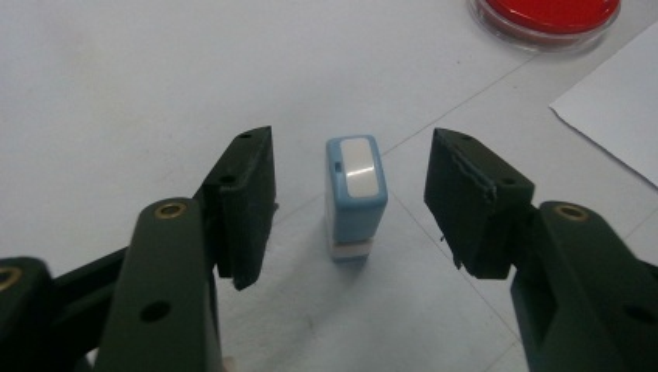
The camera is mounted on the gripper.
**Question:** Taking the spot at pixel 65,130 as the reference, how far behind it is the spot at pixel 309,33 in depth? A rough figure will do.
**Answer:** 3 cm

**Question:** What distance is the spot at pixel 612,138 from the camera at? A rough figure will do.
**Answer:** 16 cm

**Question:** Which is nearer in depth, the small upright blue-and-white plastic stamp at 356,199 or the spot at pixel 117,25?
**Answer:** the small upright blue-and-white plastic stamp at 356,199

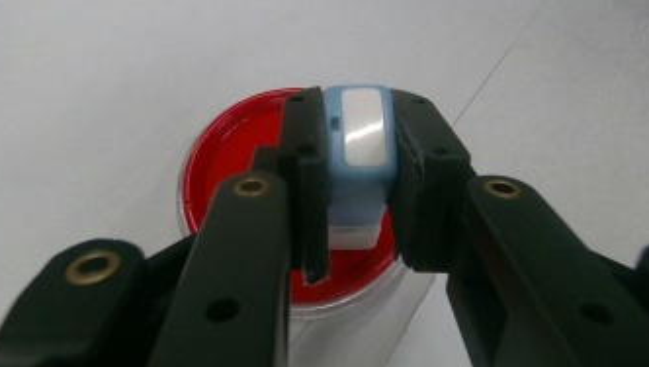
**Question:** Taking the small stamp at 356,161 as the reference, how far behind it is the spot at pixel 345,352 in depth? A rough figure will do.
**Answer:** 3 cm

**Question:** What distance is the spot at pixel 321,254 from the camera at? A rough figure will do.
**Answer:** 9 cm

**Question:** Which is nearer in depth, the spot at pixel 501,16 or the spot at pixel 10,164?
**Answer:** the spot at pixel 10,164

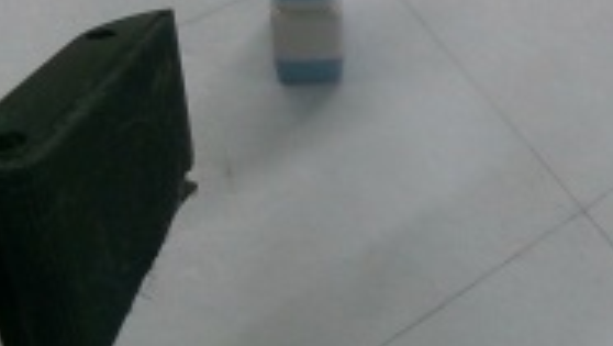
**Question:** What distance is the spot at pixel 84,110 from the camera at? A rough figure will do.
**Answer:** 8 cm

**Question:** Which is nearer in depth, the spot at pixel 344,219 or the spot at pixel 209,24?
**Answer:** the spot at pixel 344,219

